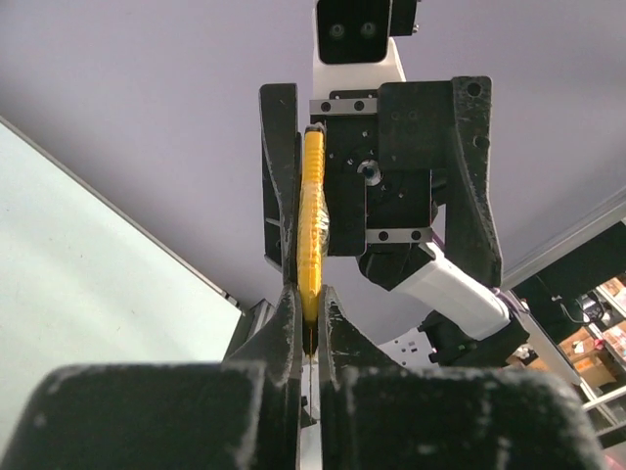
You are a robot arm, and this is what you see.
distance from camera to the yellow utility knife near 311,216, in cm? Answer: 16.6 cm
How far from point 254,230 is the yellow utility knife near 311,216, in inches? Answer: 25.7 in
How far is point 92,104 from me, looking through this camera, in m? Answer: 0.702 m
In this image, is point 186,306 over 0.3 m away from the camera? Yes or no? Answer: Yes
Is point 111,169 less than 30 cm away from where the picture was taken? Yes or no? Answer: No
